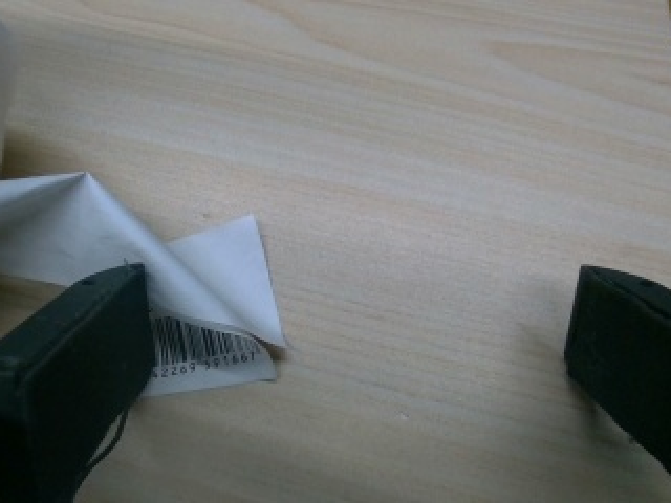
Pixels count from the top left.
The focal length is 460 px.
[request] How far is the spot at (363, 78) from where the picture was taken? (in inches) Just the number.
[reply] 5.5
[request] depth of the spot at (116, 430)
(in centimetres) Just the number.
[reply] 9.1
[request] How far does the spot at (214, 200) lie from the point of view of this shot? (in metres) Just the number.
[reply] 0.118
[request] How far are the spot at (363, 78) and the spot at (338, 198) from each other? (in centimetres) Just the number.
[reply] 4.5
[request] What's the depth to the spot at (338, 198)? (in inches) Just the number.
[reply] 4.7
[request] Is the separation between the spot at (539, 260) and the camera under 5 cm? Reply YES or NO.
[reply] NO.
